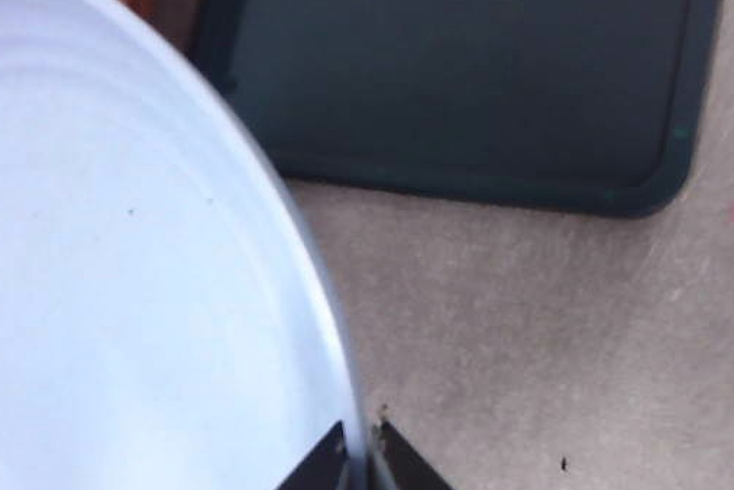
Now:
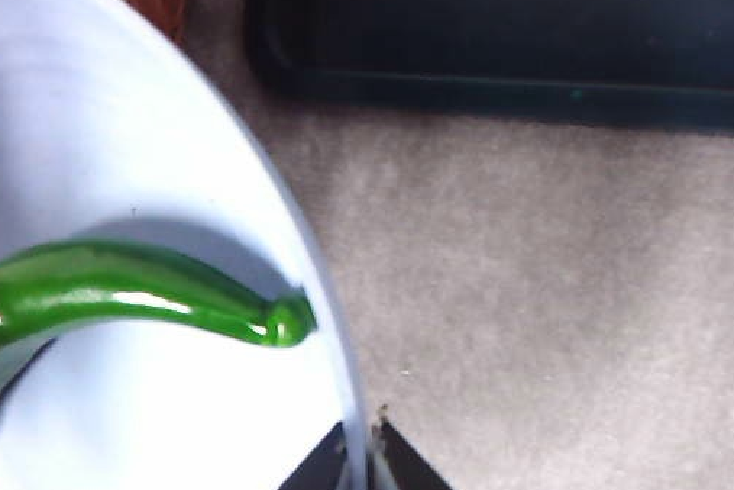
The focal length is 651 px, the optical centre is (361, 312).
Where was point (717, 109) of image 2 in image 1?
[453, 184]
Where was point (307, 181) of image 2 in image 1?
hidden
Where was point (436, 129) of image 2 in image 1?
[296, 189]
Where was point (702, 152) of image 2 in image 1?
[447, 209]
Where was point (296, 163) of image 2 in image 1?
hidden
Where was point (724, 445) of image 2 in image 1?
[460, 382]
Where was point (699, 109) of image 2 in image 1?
[444, 183]
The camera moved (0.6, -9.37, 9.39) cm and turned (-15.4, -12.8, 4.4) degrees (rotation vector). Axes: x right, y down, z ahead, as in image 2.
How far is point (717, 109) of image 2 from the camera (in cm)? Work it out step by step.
In image 1: (453, 184)
Lens distortion: small
With the camera's turn undone = (453, 184) rotated by (15.4, 12.8, -4.4) degrees = (608, -43)
Parallax in y = -43 - 109 = -152 px
Pixels from centre = -43 - 312 = -355 px
Depth = (focal length * move down - pixels from centre * move ahead) / parallax = (651 * (-9.37) - (-355) * 9.39) / (-152) = (-6099.87 - (-3333.45)) / (-152) = -2766.42 / (-152) = 18.2 cm
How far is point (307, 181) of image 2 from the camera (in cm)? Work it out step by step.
In image 1: hidden, so can't triangulate
Depth: about 25.4 cm
